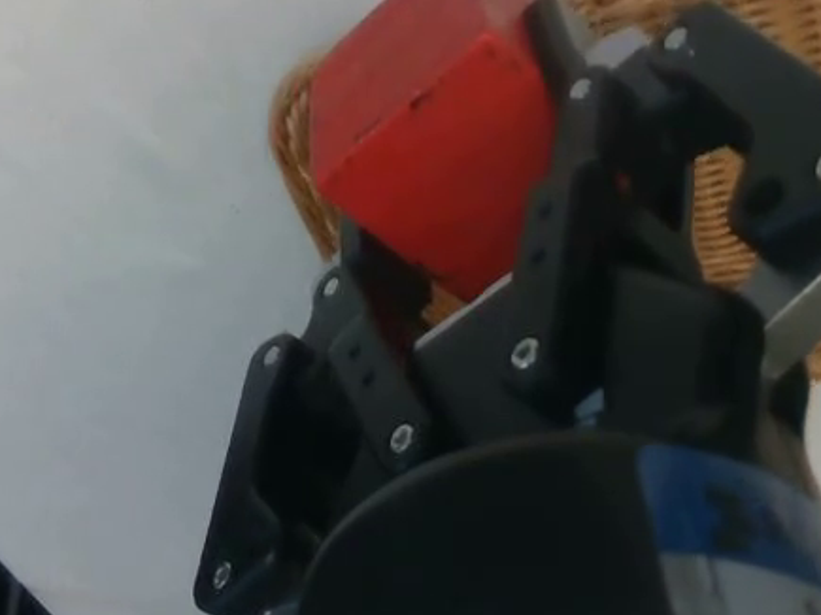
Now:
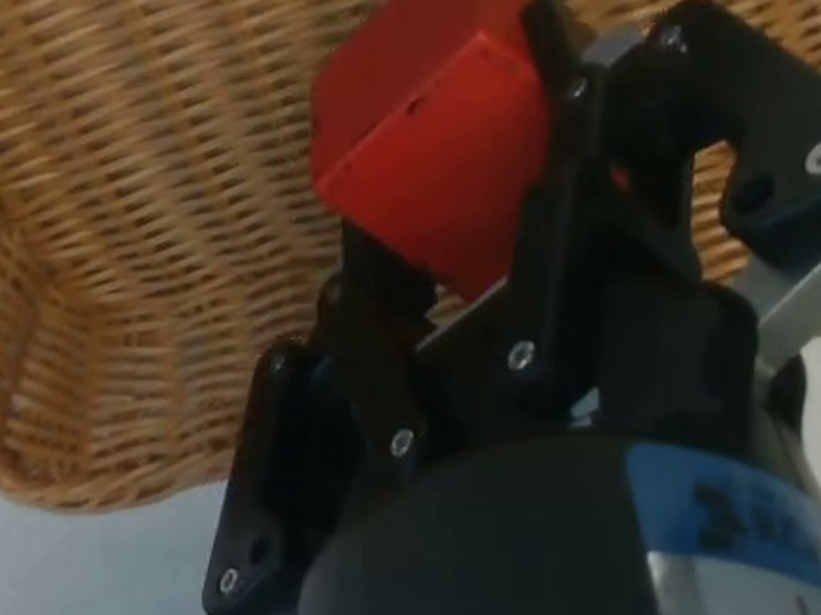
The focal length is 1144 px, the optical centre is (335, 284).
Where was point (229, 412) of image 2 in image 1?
hidden
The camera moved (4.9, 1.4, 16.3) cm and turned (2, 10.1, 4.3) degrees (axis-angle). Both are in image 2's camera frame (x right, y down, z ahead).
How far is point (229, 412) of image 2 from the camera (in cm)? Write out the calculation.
Match in image 1: hidden, so can't triangulate
Depth: about 33.7 cm
